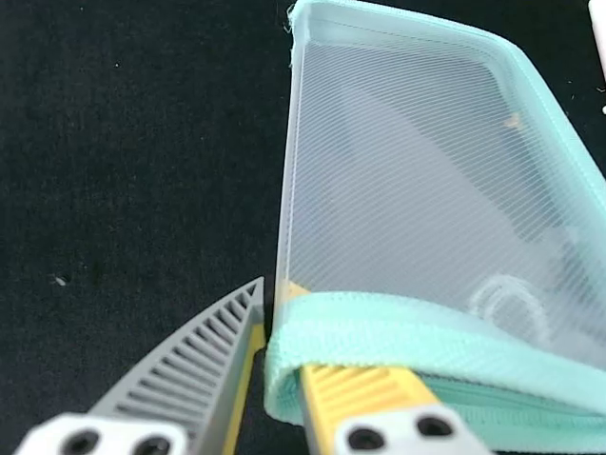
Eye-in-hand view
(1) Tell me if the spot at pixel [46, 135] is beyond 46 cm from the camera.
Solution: no
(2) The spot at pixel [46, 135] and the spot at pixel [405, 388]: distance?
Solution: It's about 21.4 cm.
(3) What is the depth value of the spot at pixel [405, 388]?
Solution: It's about 8.7 cm away.
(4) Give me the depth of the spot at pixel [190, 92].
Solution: Looks like 22.1 cm.
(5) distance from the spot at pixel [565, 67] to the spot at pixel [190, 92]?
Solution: Just about 20.0 cm.
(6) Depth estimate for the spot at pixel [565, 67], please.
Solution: It's about 23.4 cm away.
